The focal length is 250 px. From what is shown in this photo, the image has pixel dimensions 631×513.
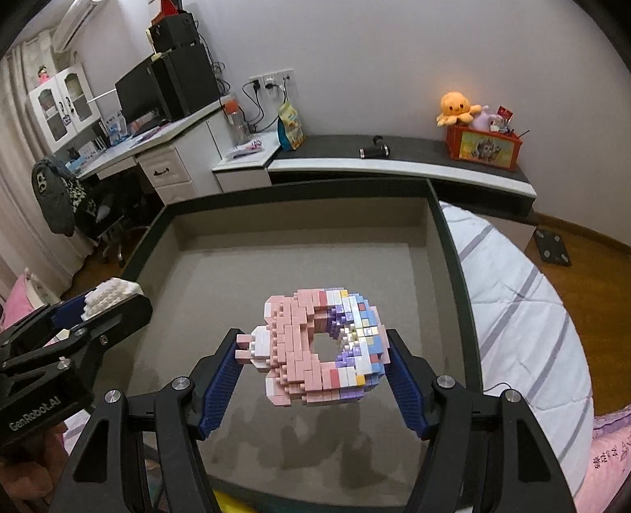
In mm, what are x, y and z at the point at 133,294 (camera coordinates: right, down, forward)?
(-102, 20, 113)

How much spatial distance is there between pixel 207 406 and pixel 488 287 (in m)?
0.21

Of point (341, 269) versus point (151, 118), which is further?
point (151, 118)

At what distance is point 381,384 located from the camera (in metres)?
0.14

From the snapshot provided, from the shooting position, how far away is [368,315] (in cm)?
10.2

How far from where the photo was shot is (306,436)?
5.07 inches

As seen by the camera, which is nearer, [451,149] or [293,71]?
[451,149]

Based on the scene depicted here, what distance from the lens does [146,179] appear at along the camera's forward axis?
173.2cm

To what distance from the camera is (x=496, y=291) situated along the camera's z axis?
170mm

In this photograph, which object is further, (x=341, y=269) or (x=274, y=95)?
(x=274, y=95)

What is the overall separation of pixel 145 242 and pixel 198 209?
0.227 feet

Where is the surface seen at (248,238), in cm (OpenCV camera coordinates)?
(-7.1, -2.0, 26.2)

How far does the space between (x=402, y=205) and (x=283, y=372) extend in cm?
18.1

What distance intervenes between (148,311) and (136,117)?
1.76 meters

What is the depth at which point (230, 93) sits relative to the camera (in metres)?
1.11

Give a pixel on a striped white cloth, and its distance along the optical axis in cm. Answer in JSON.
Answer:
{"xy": [515, 309], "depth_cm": 15.5}

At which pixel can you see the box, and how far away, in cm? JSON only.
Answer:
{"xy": [218, 272], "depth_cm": 23.7}

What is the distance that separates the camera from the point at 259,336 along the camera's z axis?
96 millimetres

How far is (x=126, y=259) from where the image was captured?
147.4cm
